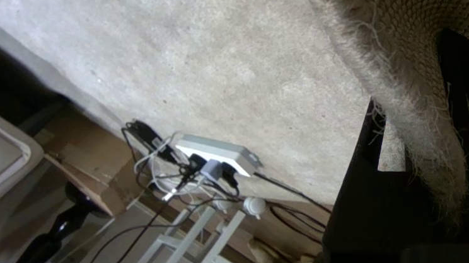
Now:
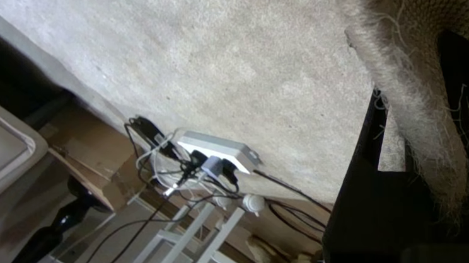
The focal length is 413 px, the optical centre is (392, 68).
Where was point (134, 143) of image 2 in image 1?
[132, 147]
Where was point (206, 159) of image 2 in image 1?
[205, 163]
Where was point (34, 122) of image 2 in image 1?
[29, 128]
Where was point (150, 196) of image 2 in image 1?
[149, 201]
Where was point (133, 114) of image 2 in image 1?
[130, 119]
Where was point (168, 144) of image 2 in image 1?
[166, 148]
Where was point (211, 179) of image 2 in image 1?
[211, 183]
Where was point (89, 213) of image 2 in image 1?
[88, 219]
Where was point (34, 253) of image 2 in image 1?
[33, 260]
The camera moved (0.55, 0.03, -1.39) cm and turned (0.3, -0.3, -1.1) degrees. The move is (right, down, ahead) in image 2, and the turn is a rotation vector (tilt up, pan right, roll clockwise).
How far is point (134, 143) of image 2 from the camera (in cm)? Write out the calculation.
In image 1: (132, 147)
Lens distortion: small
With the camera's turn undone = (132, 147) rotated by (-0.3, 0.3, 1.1) degrees = (133, 144)
Disparity in x = 133 - 134 = -1 px, too small to triangulate
Depth ~ 115.3 cm
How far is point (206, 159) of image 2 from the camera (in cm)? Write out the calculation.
In image 1: (205, 163)
Lens distortion: small
With the camera's turn undone = (205, 163) rotated by (-0.3, 0.3, 1.1) degrees = (206, 161)
Disparity in y = 161 - 159 = 2 px, too small to triangulate
Depth ~ 81.3 cm
